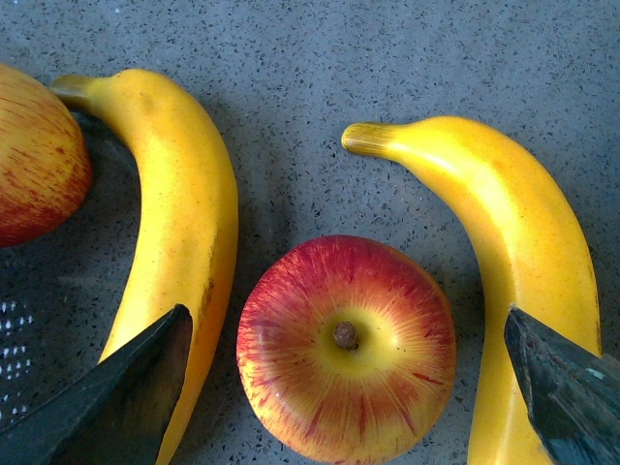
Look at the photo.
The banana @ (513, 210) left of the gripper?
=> no
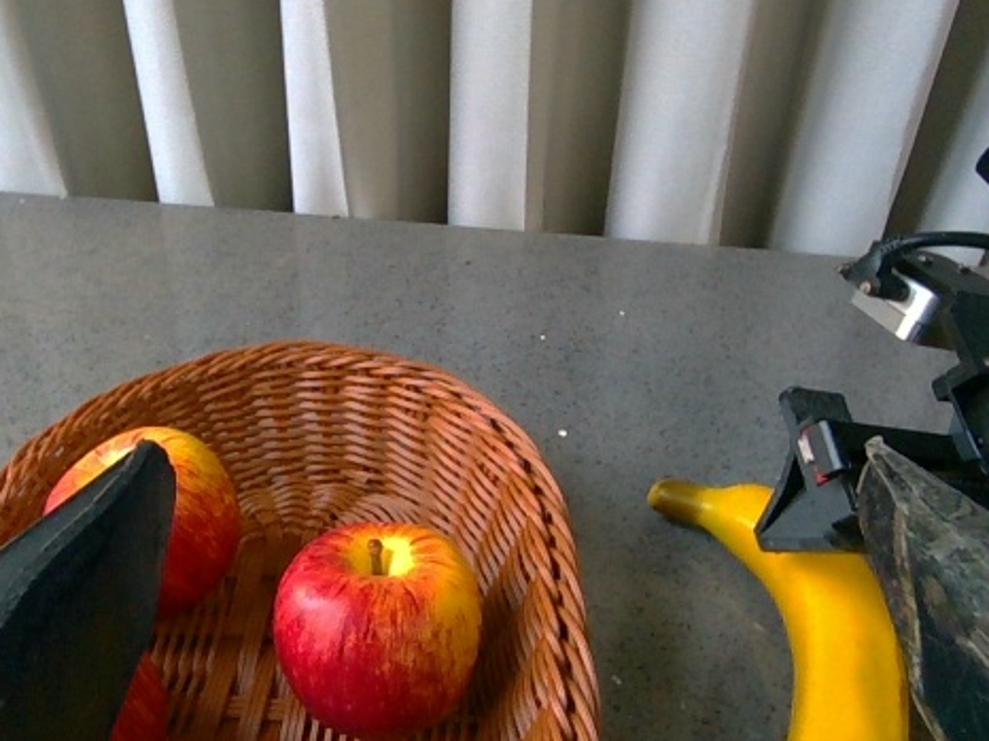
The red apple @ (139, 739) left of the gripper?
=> yes
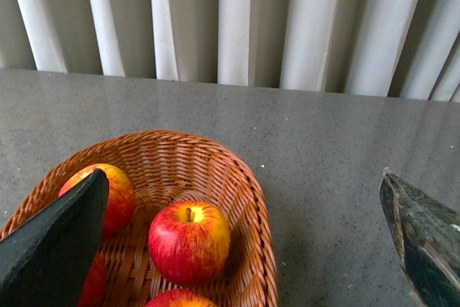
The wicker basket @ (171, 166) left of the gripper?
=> yes
